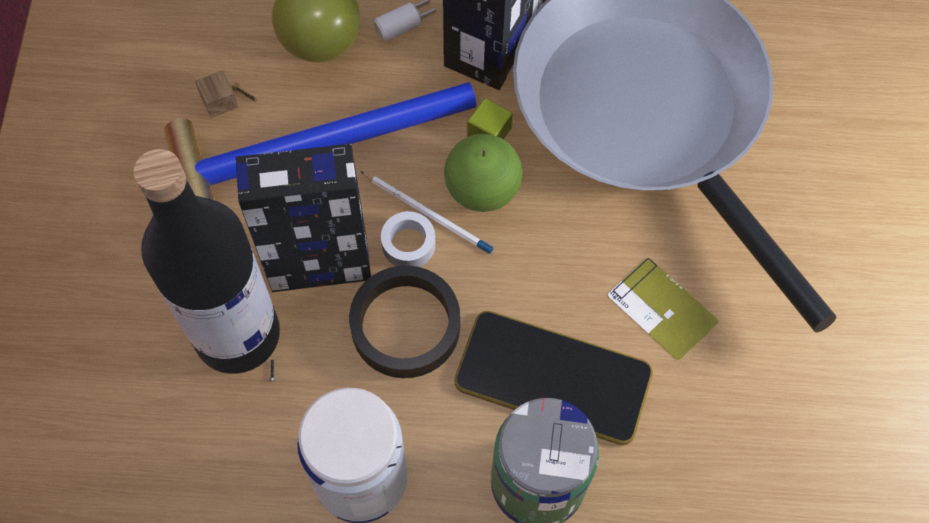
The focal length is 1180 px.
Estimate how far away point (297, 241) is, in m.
0.961
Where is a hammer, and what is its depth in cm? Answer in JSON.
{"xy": [313, 136], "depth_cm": 108.5}
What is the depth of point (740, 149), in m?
1.067
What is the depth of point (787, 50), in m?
1.156
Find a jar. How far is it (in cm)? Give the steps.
Position in the image: (543, 461)
Edges: (493, 460), (598, 460)
Apparent size = 598 - 493 = 105 px
Physical size ≈ 7.9 cm
Distance = focal length × physical size / apparent size = 1180 × 7.9 / 105 = 88.8 cm
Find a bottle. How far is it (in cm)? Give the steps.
Position in the image: (205, 269)
Edges: (157, 286), (246, 233)
Apparent size = √((246 - 157)² + (286 - 233)²) = 104 px
Physical size ≈ 7.3 cm
Distance = focal length × physical size / apparent size = 1180 × 7.3 / 104 = 82.8 cm
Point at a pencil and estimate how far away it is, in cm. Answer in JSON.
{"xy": [430, 213], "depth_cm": 107.5}
